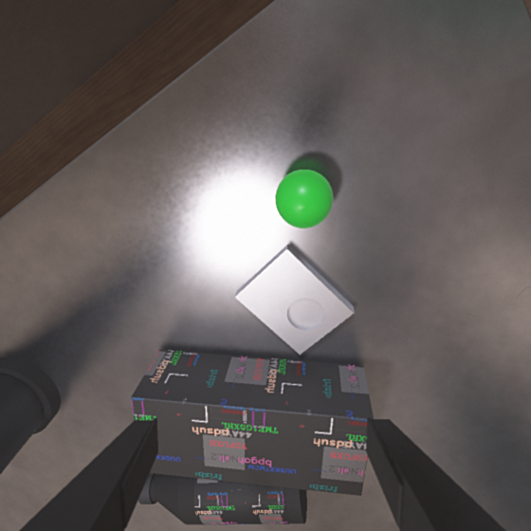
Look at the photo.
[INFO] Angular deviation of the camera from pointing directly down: 24 deg
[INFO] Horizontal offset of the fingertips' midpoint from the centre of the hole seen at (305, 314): 0.062 meters
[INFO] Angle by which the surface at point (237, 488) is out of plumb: 43 deg
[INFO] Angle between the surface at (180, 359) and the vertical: 0 deg
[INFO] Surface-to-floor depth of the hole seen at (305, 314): 0.004 meters
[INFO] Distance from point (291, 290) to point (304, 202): 0.089 meters
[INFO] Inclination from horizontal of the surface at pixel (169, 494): 47 deg
